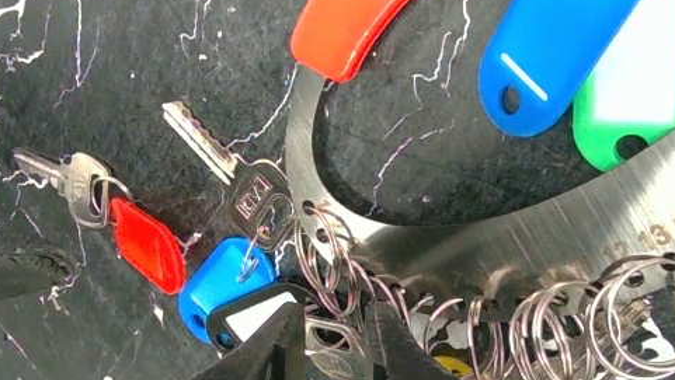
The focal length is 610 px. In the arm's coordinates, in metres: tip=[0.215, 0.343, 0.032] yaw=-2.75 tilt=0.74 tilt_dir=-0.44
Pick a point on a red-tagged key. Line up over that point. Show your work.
Red-tagged key: at (149, 247)
Going straight down, the gripper lands at: (361, 293)
Offset right in the image: about -0.072 m
Offset up in the image: about 0.002 m
Image right, in the arm's axes = (cos(yaw), sin(yaw)) = (cos(-2.75), sin(-2.75)) = (-0.924, -0.382)
Image up, in the arm's axes = (-sin(yaw), cos(yaw)) = (0.382, -0.924)
Move = offset right * image right + offset up * image up = -0.072 * (-0.924, -0.382) + 0.002 * (0.382, -0.924) = (0.067, 0.026) m
Target = tip + move = (0.215, 0.343) + (0.067, 0.026) = (0.282, 0.369) m
Distance to move = sqrt(0.067^2 + 0.026^2) = 0.072 m
Lined up before moving (within 0.02 m)? 0.072 >= 0.02, so no
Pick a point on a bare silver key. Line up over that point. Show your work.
Bare silver key: at (70, 174)
Going straight down, the gripper lands at: (361, 293)
Offset right in the image: about -0.116 m
Offset up in the image: about 0.018 m
Image right, in the arm's axes = (cos(yaw), sin(yaw)) = (cos(-2.75), sin(-2.75)) = (-0.924, -0.382)
Image up, in the arm's axes = (-sin(yaw), cos(yaw)) = (0.382, -0.924)
Move = offset right * image right + offset up * image up = -0.116 * (-0.924, -0.382) + 0.018 * (0.382, -0.924) = (0.114, 0.028) m
Target = tip + move = (0.215, 0.343) + (0.114, 0.028) = (0.329, 0.371) m
Distance to move = sqrt(0.114^2 + 0.028^2) = 0.117 m
Lined up before moving (within 0.02 m)? 0.117 >= 0.02, so no
